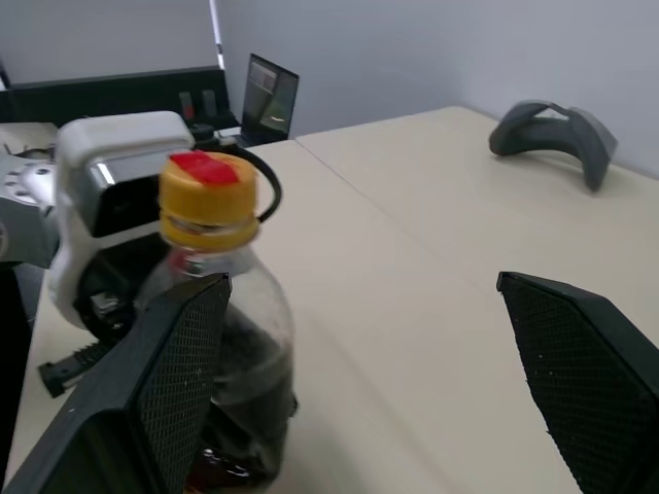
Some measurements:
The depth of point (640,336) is 67 mm.
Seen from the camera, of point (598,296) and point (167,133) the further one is point (167,133).
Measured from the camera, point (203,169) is 113 mm away.
